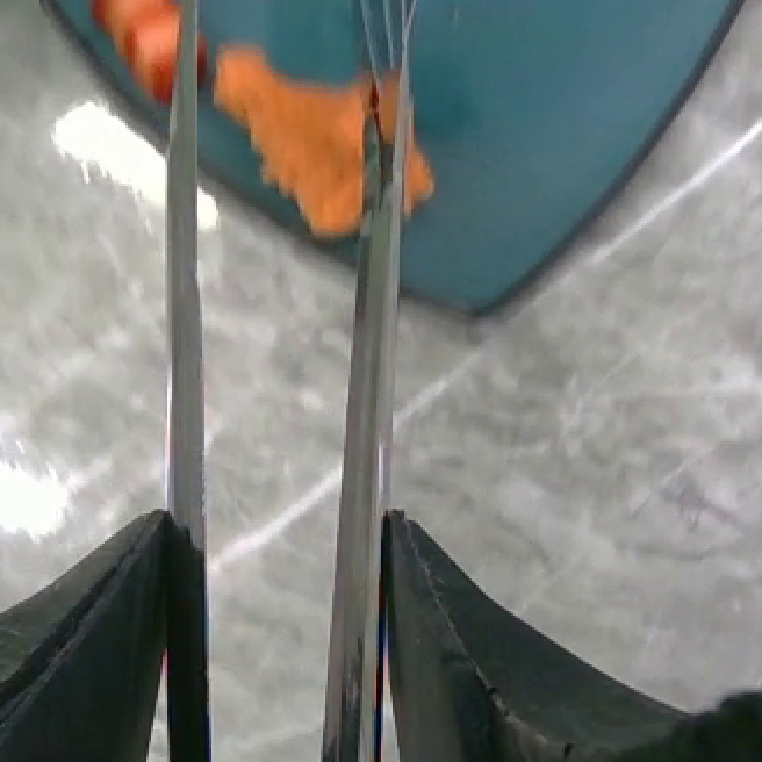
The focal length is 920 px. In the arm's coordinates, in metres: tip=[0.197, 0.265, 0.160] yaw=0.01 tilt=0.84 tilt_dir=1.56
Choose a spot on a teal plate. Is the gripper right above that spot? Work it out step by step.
Teal plate: pixel (593, 84)
Where the gripper would land: (282, 465)
Error right in the picture ≈ 0.096 m
Error up in the picture ≈ 0.119 m
Picture right, in the arm's axes = (cos(yaw), sin(yaw)) = (cos(0.01), sin(0.01)) = (1.000, 0.010)
Picture up, in the arm's axes = (-sin(yaw), cos(yaw)) = (-0.010, 1.000)
Move = error right * picture right + error up * picture up = 0.096 * (1.000, 0.010) + 0.119 * (-0.010, 1.000) = (0.095, 0.120) m
Goal = tip + move = (0.197, 0.265) + (0.095, 0.120) = (0.292, 0.385) m
Distance to move = sqrt(0.095^2 + 0.120^2) = 0.153 m
Lined up (within 0.02 m)? 0.153 >= 0.02, so no
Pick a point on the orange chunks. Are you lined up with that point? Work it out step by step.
Orange chunks: pixel (305, 145)
Where the gripper would land: (282, 465)
Error right in the picture ≈ 0.007 m
Error up in the picture ≈ 0.093 m
Picture right, in the arm's axes = (cos(yaw), sin(yaw)) = (cos(0.01), sin(0.01)) = (1.000, 0.010)
Picture up, in the arm's axes = (-sin(yaw), cos(yaw)) = (-0.010, 1.000)
Move = error right * picture right + error up * picture up = 0.007 * (1.000, 0.010) + 0.093 * (-0.010, 1.000) = (0.006, 0.093) m
Goal = tip + move = (0.197, 0.265) + (0.006, 0.093) = (0.203, 0.358) m
Distance to move = sqrt(0.006^2 + 0.093^2) = 0.093 m
Lined up (within 0.02 m)? 0.093 >= 0.02, so no
